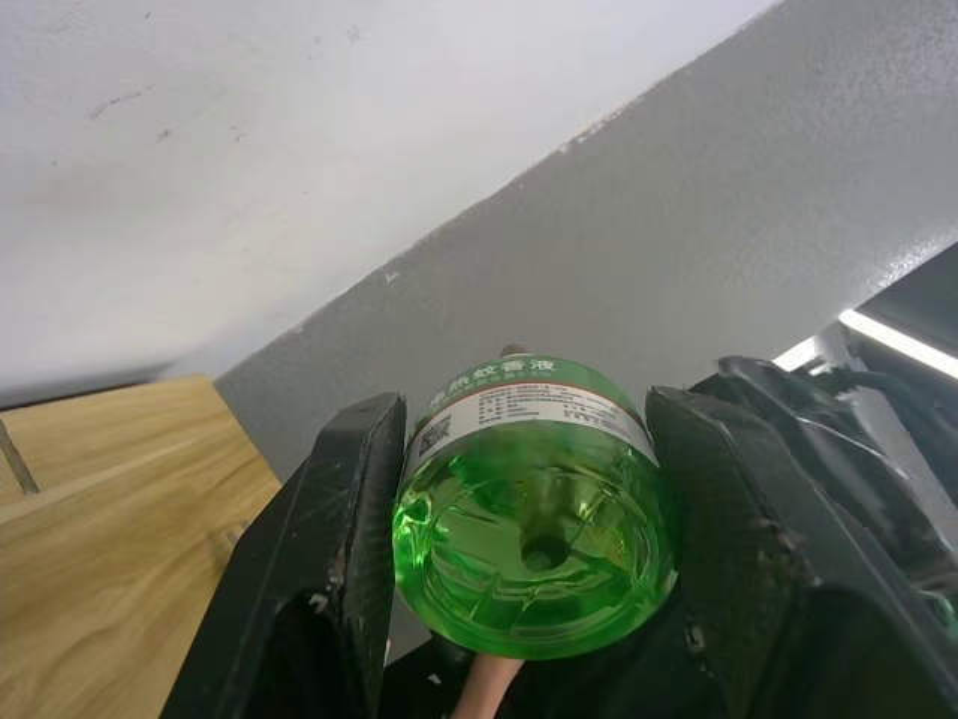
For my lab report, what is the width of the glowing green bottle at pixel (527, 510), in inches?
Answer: 1.5 in
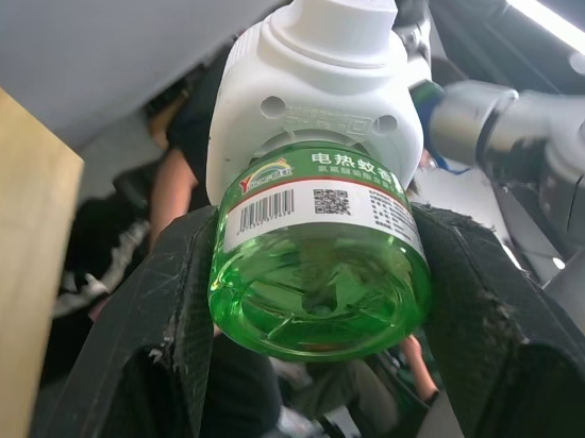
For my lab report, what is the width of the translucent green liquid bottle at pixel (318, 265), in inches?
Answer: 1.5 in
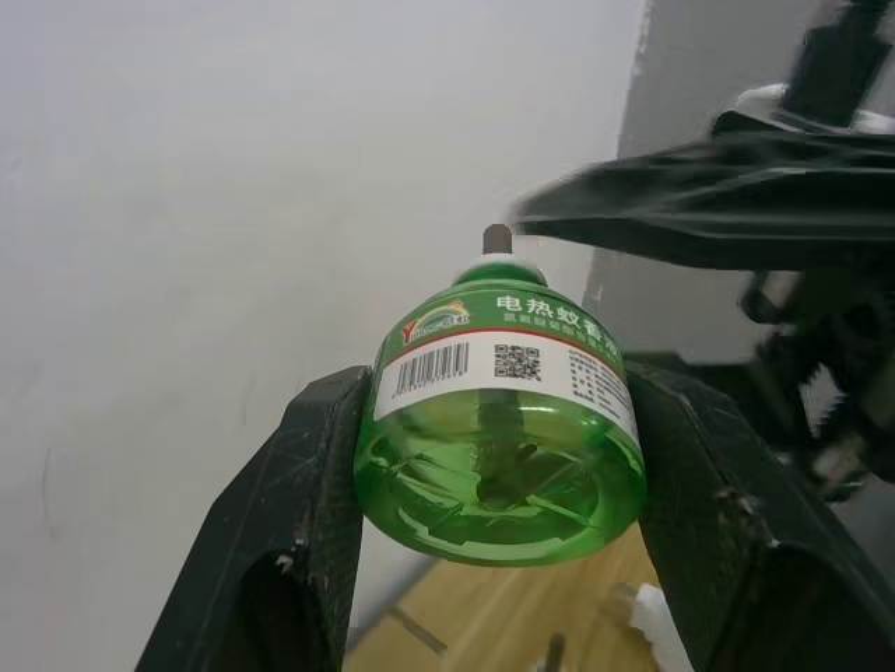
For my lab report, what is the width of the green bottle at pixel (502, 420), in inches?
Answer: 1.9 in
